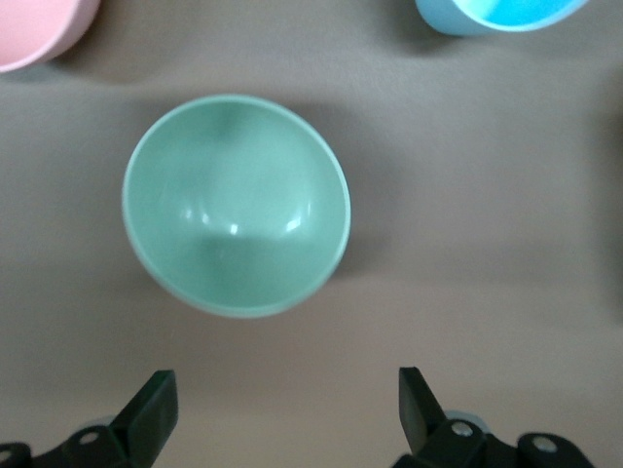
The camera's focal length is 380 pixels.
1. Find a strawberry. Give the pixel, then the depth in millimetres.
no strawberry in this image
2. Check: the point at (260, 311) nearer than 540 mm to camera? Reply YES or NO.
YES
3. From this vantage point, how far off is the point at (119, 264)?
298 mm
